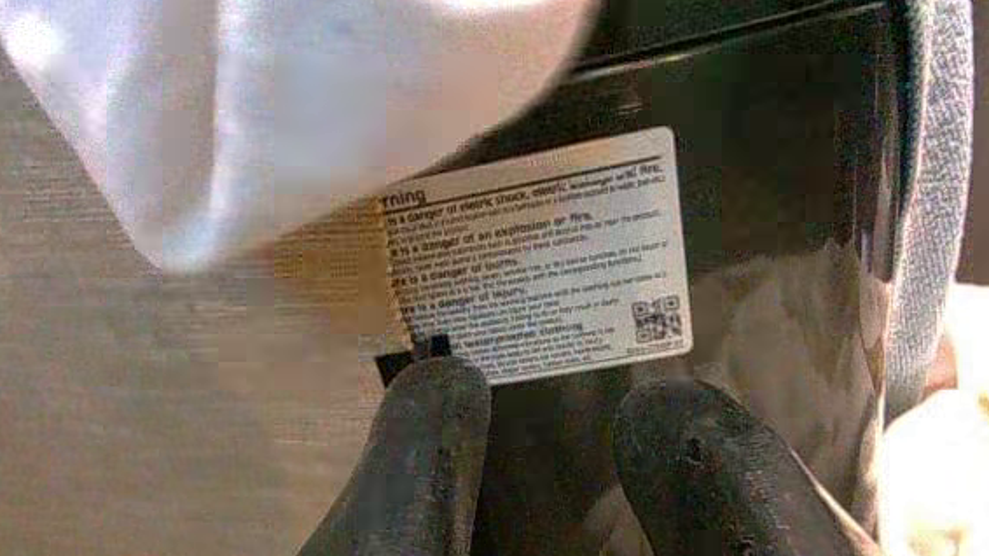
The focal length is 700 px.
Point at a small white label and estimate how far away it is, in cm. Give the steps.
Pixel: (542, 257)
Opposite edges: (394, 287), (682, 239)
Size in pixels = √((682 - 394)² + (287 - 239)²) = 292 px
True size ≈ 5.5 cm
Distance from the camera = focal length · true size / size in pixels = 700 · 5.5 / 292 = 13.2 cm
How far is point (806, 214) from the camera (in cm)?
12.7
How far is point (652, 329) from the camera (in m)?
0.136
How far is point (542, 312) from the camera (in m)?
0.137
